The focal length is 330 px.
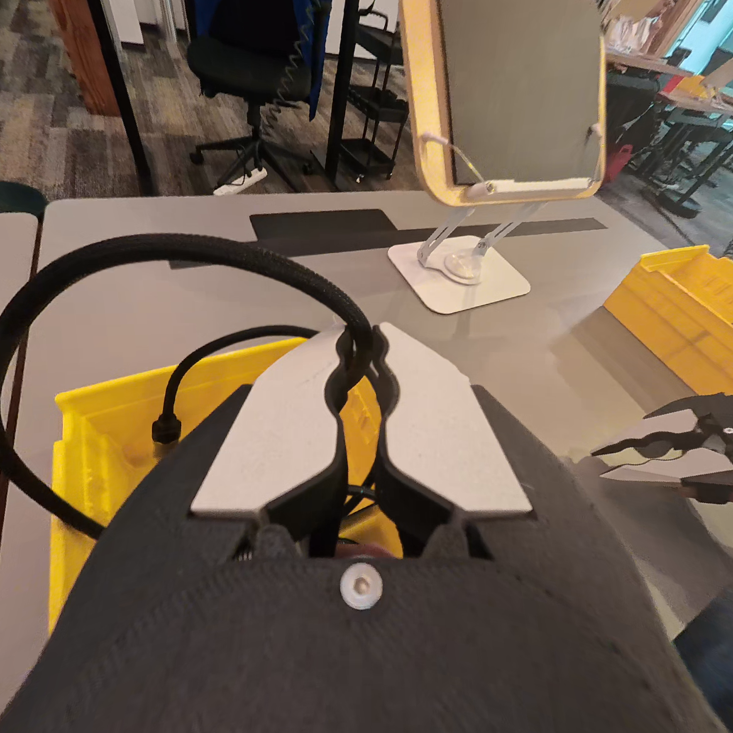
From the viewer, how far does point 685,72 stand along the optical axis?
7.309 feet

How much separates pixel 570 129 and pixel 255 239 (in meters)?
0.47

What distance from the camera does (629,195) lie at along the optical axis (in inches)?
120.28

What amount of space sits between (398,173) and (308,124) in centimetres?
88.6

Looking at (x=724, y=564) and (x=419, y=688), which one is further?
(x=724, y=564)

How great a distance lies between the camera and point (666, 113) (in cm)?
266.2

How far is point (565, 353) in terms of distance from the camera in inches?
19.97

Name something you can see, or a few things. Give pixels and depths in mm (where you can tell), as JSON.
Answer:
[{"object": "framed panel", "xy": [513, 85], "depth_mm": 386}, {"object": "braided black hdmi cable", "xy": [146, 244]}]

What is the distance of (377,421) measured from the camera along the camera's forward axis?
0.908ft

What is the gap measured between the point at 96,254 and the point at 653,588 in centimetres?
48.9

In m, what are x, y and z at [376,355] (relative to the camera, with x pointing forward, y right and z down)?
(0.123, 0.004, -0.004)

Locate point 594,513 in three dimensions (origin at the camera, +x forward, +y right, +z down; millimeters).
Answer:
(64, 43, 27)

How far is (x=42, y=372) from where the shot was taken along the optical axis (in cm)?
33.1

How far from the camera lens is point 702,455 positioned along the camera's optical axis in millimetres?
322

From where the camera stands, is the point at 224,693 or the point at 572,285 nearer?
the point at 224,693

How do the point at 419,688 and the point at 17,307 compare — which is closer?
the point at 419,688

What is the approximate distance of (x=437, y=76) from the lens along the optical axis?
1.123ft

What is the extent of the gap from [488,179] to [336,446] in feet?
1.38
